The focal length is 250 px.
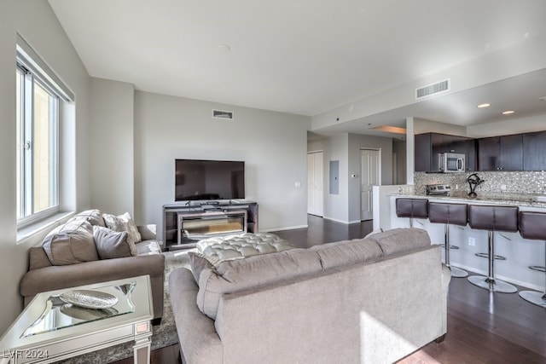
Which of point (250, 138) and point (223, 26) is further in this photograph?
point (250, 138)

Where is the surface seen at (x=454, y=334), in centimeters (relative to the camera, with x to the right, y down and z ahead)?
(148, 125, 203)

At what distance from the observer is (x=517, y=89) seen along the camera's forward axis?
3152 mm

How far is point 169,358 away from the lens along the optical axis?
1.76 meters

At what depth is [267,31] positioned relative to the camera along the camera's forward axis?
259 cm

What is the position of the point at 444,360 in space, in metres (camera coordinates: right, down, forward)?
(1.19, 1.24, 1.73)

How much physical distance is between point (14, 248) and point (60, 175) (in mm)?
1692

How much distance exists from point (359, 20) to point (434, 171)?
3311 millimetres

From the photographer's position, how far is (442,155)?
4.57 m

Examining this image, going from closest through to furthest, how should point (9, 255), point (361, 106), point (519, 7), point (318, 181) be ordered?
point (9, 255) < point (519, 7) < point (361, 106) < point (318, 181)

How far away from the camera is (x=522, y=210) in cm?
272

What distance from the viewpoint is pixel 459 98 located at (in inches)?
138

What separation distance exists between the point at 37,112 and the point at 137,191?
213 cm

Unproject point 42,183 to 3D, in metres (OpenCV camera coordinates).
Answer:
(-2.35, 0.02, 2.53)

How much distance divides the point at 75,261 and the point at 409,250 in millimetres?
2417

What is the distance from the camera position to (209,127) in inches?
196

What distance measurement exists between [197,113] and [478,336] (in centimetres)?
496

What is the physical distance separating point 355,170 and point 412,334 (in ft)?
17.6

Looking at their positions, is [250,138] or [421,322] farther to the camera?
[250,138]

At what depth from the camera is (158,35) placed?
2678mm

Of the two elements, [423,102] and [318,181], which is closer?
[423,102]

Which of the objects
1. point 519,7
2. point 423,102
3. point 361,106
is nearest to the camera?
point 519,7

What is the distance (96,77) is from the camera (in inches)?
151
